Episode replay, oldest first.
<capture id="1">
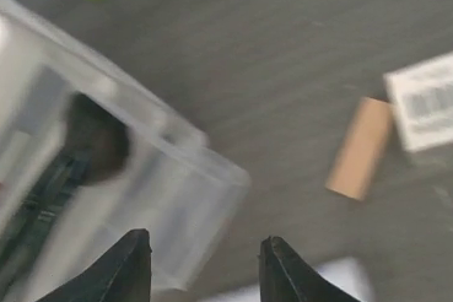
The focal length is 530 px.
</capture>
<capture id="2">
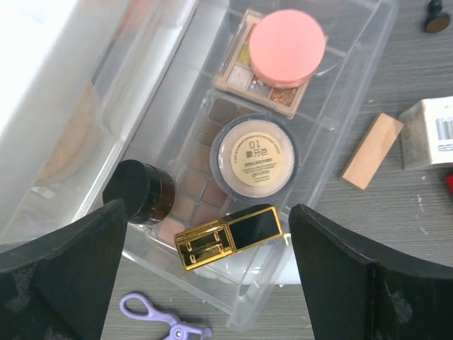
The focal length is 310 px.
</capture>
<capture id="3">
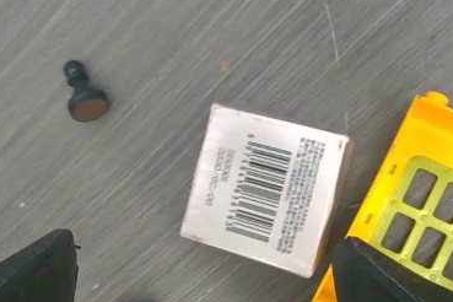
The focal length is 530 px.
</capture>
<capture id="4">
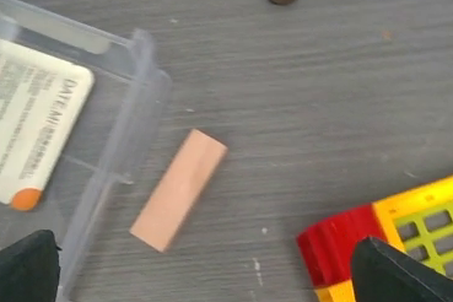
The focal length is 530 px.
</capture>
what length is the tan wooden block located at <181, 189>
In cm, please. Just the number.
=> 7.6
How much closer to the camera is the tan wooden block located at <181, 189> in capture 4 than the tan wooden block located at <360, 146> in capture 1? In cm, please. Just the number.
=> 7.5
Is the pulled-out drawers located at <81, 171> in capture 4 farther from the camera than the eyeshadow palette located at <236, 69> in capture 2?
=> yep
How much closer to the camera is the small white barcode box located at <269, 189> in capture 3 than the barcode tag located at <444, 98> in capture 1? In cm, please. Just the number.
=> 13.0
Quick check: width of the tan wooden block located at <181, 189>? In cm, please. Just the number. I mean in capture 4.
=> 2.5
